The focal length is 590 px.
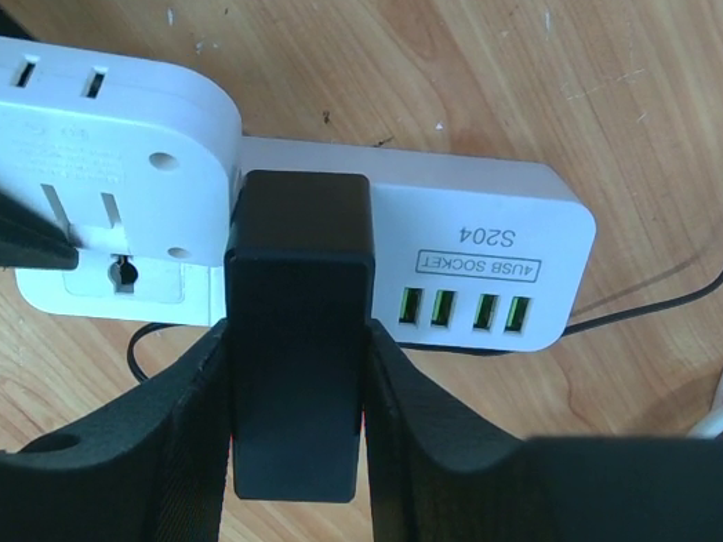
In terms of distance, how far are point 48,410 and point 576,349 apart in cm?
19.9

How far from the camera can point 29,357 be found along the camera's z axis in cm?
21.1

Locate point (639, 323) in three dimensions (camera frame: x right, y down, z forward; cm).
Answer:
(9.7, 1.8, 21.4)

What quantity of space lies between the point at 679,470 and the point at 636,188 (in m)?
0.174

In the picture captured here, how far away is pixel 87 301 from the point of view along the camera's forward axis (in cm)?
16.4

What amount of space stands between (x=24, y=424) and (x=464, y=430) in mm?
211

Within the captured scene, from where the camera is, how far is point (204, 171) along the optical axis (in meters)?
0.114

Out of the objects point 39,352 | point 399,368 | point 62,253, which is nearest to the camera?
point 399,368

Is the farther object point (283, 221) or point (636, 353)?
point (636, 353)

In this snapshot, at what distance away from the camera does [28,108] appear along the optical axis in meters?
0.102

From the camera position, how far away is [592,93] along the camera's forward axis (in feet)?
0.572

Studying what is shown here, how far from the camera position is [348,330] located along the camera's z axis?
0.400ft

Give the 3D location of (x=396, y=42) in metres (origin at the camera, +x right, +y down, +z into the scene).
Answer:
(0.010, -0.064, 0.165)

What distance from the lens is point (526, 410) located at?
23.2 centimetres

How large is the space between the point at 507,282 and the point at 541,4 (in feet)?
0.250

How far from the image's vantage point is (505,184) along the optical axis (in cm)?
16.2

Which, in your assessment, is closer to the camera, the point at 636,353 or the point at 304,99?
the point at 304,99

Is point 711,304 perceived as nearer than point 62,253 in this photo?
No

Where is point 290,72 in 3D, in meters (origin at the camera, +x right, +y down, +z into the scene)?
(-0.020, -0.057, 0.167)

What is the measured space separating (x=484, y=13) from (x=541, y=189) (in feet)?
0.166

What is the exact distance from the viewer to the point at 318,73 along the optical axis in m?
0.168

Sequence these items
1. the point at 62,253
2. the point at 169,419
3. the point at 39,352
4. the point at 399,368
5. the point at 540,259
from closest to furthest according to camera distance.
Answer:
the point at 169,419 → the point at 399,368 → the point at 62,253 → the point at 540,259 → the point at 39,352

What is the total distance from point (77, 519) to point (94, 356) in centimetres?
17.6
